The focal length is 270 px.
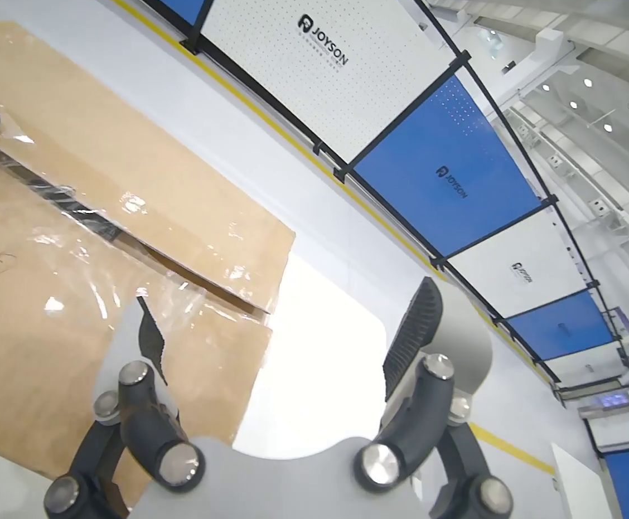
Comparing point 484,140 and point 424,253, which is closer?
point 484,140

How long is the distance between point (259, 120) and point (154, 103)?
30.79 inches

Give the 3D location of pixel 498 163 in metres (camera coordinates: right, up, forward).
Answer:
(1.530, 0.791, 2.366)

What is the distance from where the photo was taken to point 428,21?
174.4 centimetres

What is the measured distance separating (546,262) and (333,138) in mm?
2618

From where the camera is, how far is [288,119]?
2258 millimetres

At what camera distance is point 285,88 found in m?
2.106

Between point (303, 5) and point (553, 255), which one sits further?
point (553, 255)

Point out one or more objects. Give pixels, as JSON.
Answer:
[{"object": "box", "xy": [44, 276]}]

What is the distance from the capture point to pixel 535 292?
3.284 metres

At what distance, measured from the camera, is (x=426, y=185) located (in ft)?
8.456

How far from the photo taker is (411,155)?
2402mm

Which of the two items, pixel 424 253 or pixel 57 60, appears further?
pixel 424 253

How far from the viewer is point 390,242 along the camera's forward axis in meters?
2.489

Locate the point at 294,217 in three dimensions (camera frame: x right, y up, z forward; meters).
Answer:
(-0.142, 0.238, 1.689)

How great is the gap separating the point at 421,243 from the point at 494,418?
169.2 centimetres

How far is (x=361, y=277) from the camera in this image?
1870 mm

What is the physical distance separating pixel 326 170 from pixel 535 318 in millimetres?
3310
